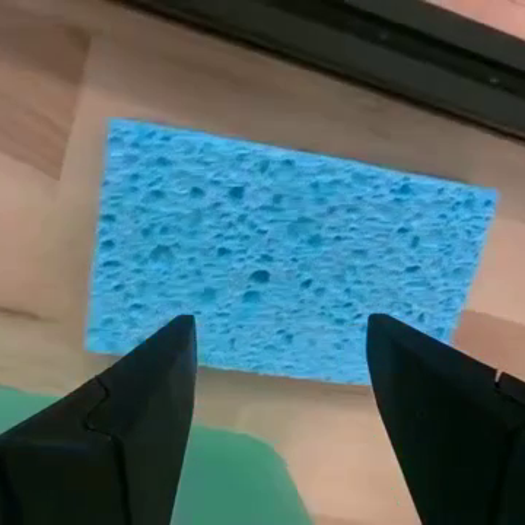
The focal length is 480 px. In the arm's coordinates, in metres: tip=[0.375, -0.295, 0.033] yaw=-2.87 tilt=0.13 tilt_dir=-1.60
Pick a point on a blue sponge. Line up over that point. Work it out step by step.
Blue sponge: pixel (271, 239)
Where the gripper would land: (284, 312)
Offset right in the image ≈ -0.004 m
Offset up in the image ≈ 0.020 m
Image right, in the arm's axes = (cos(yaw), sin(yaw)) = (cos(-2.87), sin(-2.87)) = (-0.963, -0.268)
Image up, in the arm's axes = (-sin(yaw), cos(yaw)) = (0.268, -0.963)
Move = offset right · image right + offset up · image up = -0.004 · (-0.963, -0.268) + 0.020 · (0.268, -0.963) = (0.009, -0.018) m
Target = tip + move = (0.375, -0.295) + (0.009, -0.018) = (0.384, -0.313) m
Distance to move = √(0.009² + (-0.018)²) = 0.02012 m
Already lined up (within 0.02 m)? 0.02012 ≥ 0.02, so no
